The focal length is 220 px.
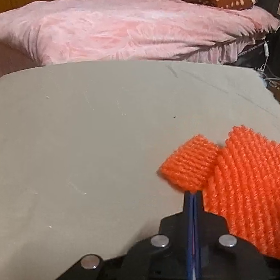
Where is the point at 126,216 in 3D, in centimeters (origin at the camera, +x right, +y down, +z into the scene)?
(-1.3, 6.2, 17.5)

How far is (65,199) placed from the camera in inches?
7.44

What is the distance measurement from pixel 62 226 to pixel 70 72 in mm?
308

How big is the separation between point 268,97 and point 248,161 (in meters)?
0.21

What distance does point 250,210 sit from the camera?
145 mm

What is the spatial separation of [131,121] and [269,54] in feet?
6.03

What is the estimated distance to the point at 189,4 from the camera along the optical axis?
127.7 cm

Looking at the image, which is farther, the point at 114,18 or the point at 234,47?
the point at 234,47

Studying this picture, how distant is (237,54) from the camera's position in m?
1.12

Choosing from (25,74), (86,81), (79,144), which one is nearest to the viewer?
(79,144)

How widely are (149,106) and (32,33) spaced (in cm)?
57.4

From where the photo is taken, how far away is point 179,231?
0.09 m

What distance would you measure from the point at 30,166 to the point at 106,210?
0.345 ft

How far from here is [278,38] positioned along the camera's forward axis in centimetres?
143.9

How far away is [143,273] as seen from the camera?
0.209 feet

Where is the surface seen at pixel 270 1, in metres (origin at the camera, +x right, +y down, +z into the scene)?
(1.126, -1.331, 1.504)

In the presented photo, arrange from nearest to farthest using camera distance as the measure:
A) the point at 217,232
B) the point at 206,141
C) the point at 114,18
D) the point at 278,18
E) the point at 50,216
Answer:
the point at 217,232 → the point at 50,216 → the point at 206,141 → the point at 114,18 → the point at 278,18

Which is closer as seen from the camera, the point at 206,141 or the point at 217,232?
the point at 217,232

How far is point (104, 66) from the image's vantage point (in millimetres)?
407

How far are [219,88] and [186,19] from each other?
61.4 cm

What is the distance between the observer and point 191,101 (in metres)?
0.31

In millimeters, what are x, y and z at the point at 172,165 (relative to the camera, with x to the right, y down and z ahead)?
(30, 24, 201)

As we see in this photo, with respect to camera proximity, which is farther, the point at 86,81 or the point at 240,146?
the point at 86,81
